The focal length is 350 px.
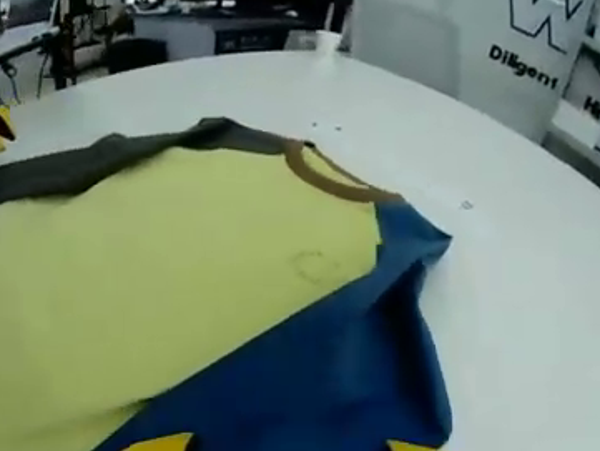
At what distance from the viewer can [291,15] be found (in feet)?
7.536

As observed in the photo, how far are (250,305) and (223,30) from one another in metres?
2.250

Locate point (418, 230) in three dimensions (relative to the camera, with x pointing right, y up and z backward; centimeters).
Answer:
(10.3, -0.2, -29.8)

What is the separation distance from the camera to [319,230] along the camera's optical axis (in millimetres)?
284

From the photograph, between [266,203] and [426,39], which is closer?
[266,203]

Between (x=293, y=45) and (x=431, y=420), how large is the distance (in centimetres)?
249.3

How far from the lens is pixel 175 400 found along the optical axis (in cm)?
14.2

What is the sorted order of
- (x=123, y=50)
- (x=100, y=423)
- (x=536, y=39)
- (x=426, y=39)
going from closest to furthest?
(x=100, y=423) < (x=426, y=39) < (x=536, y=39) < (x=123, y=50)

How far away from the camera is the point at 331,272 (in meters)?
0.247

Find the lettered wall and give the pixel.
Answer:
[545, 7]

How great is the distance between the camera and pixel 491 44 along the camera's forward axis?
1.972 metres

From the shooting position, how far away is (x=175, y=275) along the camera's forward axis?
0.738 ft

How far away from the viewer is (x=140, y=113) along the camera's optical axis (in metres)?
0.455

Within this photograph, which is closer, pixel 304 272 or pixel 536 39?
pixel 304 272

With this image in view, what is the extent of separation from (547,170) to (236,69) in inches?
26.89

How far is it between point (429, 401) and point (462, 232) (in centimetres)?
20.6

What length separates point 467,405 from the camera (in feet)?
0.590

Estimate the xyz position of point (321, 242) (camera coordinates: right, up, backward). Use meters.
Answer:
(0.017, -0.013, -0.272)
